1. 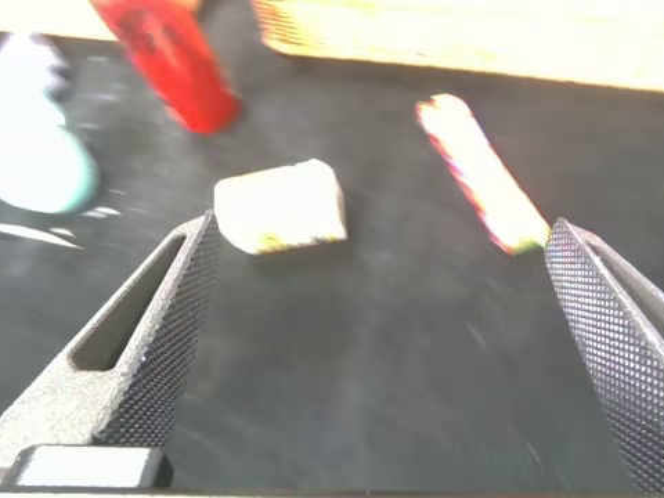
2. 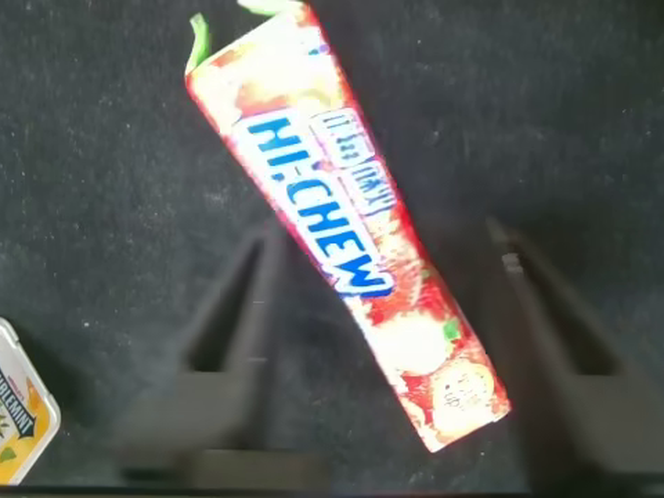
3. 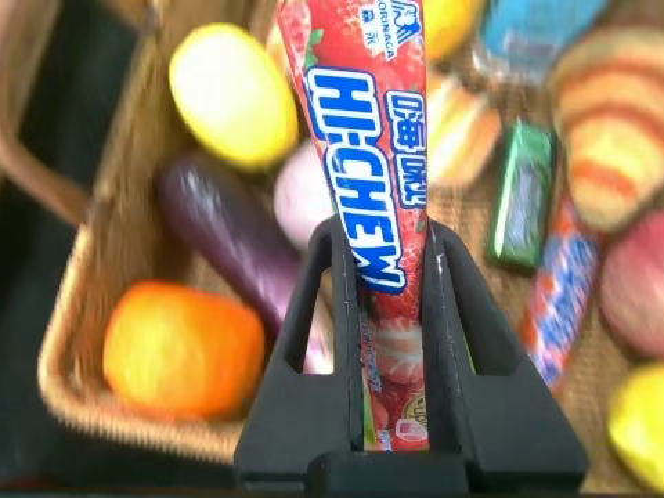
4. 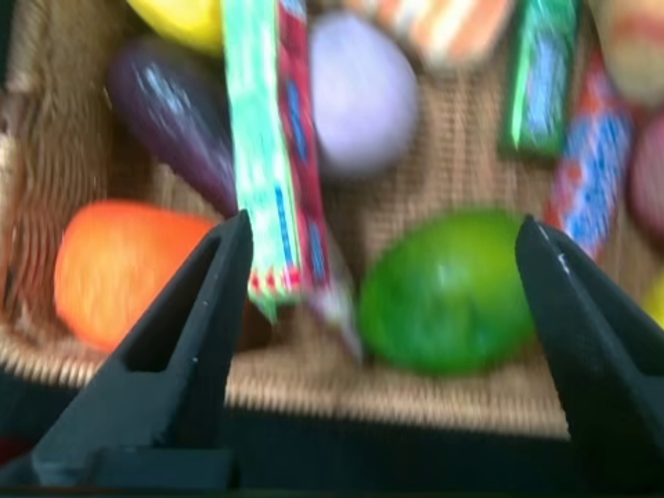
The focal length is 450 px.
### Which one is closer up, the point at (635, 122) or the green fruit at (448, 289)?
the green fruit at (448, 289)

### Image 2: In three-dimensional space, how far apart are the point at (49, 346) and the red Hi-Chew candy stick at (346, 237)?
95 mm

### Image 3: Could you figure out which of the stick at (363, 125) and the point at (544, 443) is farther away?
the stick at (363, 125)

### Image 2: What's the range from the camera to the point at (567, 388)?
76 mm

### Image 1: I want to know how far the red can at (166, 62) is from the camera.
332 mm

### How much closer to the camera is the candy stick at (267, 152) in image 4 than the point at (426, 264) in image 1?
150 mm

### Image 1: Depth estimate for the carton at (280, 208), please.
311 mm

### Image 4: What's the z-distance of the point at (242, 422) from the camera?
225 mm

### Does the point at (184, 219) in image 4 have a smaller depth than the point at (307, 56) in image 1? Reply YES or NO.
YES

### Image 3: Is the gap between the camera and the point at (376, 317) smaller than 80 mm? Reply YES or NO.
NO

